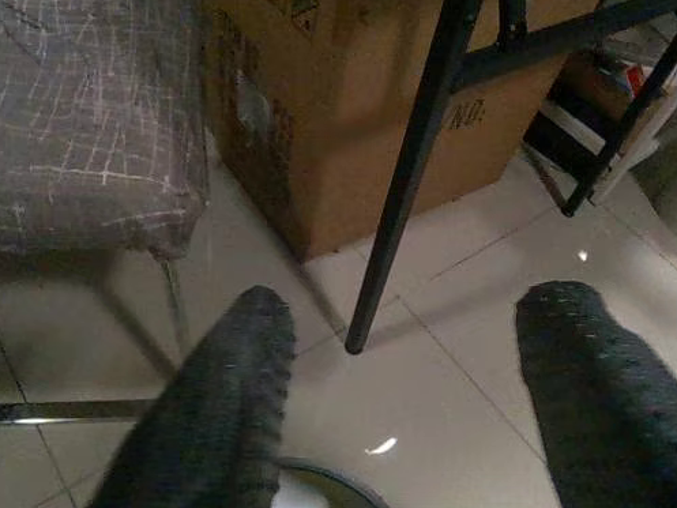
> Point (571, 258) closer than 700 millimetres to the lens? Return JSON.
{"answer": false}
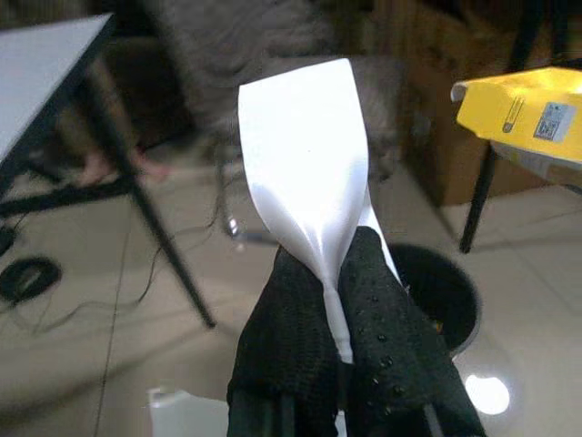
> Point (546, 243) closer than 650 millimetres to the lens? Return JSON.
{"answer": false}
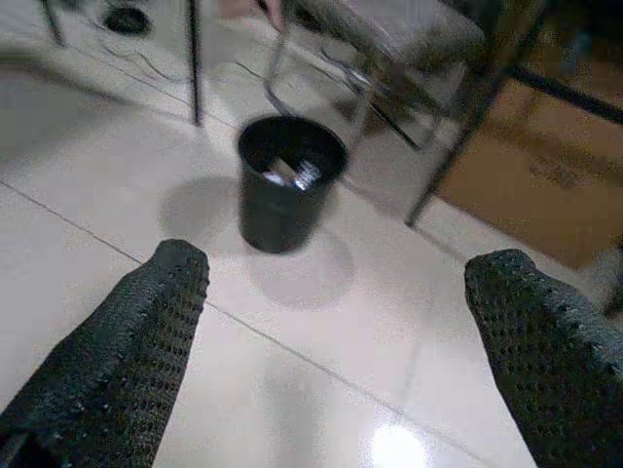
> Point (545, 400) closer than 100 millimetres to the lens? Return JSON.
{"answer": true}
